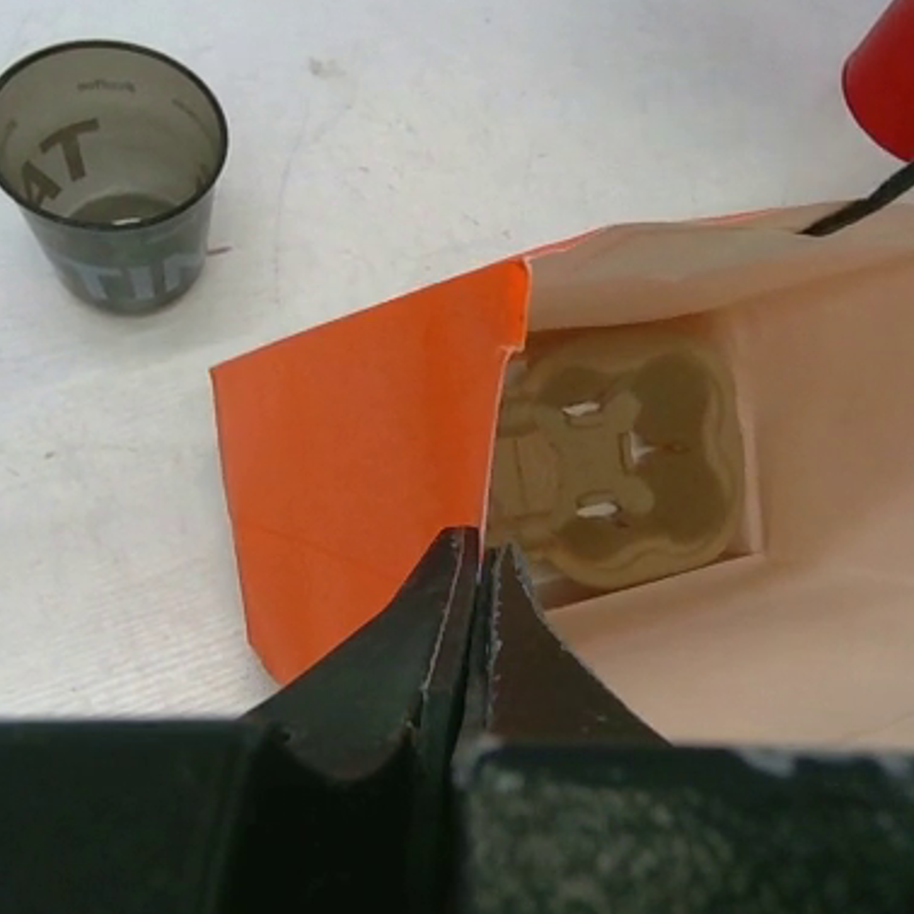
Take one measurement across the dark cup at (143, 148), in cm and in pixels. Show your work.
Actual span ≈ 8.7 cm
Edge pixels: (30, 224), (217, 99)
Span in the image = √((217 − 30)² + (224 − 99)²) = 225 px
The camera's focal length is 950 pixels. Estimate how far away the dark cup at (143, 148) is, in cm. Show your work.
Depth = focal length × actual span ÷ span in the image = 950 × 8.7 ÷ 225 = 36.7 cm
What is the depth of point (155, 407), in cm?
41.7
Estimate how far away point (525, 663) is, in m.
0.092
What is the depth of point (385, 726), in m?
0.076
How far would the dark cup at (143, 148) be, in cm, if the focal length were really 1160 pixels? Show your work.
Depth = focal length × actual span ÷ span in the image = 1160 × 8.7 ÷ 225 = 44.9 cm
